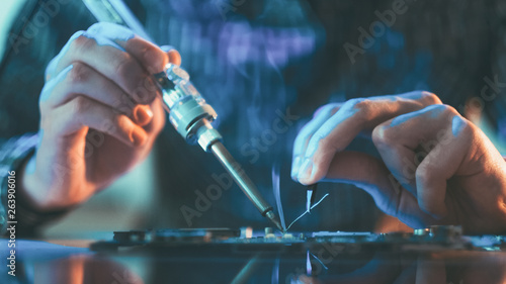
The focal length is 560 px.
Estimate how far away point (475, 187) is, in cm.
36.3
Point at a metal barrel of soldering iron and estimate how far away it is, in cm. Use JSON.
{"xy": [201, 128], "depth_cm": 27.7}
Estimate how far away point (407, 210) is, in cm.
38.6
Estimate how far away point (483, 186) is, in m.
0.36
